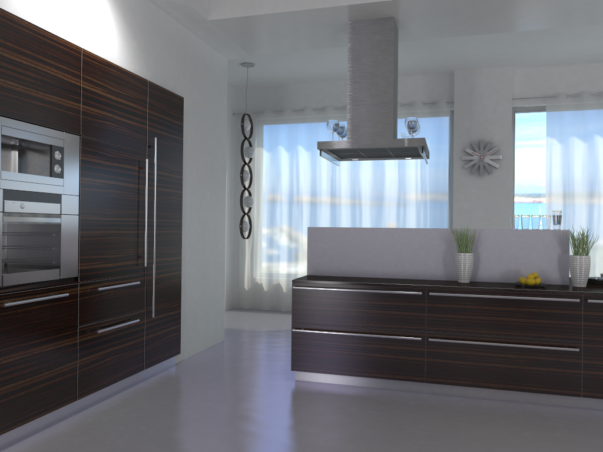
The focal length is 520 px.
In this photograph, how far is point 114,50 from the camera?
157 inches

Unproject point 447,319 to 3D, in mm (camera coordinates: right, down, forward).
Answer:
(1125, 725, 4030)

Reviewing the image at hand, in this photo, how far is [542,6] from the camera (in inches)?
175

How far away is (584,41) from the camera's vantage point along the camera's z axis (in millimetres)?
6080

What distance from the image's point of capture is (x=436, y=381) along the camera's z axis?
13.3 ft

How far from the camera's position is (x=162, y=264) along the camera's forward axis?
15.0ft

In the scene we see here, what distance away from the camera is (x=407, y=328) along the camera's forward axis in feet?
13.5

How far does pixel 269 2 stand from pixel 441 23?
1.60 m

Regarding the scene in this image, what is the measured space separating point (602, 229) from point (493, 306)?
3800mm

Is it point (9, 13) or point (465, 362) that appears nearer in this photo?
point (9, 13)

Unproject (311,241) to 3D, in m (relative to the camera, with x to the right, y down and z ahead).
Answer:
(0.10, 0.14, 4.83)

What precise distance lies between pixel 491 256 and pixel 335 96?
14.0 feet

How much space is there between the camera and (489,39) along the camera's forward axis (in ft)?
19.8

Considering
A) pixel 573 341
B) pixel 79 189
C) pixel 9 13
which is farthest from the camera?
pixel 573 341

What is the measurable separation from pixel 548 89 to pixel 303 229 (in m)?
3.91

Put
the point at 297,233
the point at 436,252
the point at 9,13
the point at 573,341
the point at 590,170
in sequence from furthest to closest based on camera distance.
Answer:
the point at 297,233
the point at 590,170
the point at 436,252
the point at 573,341
the point at 9,13

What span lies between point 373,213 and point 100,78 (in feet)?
15.3

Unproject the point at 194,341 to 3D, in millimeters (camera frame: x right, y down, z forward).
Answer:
(-1083, 1166, 5261)

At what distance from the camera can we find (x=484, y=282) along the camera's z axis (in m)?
4.37

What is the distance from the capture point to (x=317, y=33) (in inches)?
202

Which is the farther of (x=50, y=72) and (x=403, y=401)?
(x=403, y=401)

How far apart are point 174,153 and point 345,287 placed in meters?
1.96
